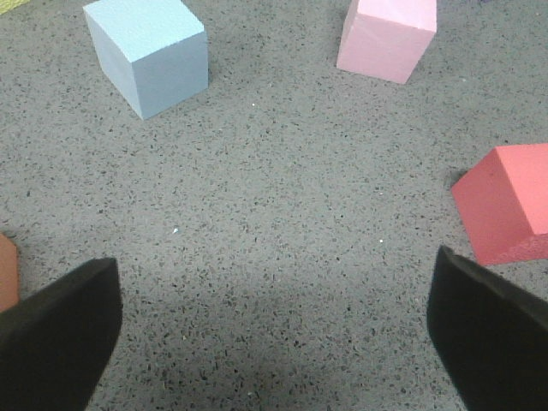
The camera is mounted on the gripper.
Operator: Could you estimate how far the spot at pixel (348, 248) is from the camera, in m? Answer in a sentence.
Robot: Relative to the camera, the spot at pixel (348, 248) sits at a depth of 0.290 meters.
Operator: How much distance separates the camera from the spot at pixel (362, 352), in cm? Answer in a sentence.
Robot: The spot at pixel (362, 352) is at a depth of 25.9 centimeters.
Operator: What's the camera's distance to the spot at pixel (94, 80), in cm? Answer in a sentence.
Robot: From where the picture was taken, the spot at pixel (94, 80) is about 32.9 centimeters away.
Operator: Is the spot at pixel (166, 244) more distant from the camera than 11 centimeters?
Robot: yes
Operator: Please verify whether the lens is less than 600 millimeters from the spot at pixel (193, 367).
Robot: yes
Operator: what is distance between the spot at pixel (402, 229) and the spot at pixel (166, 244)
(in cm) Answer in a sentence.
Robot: In the real scene, the spot at pixel (402, 229) and the spot at pixel (166, 244) are separated by 16.5 centimeters, point to point.
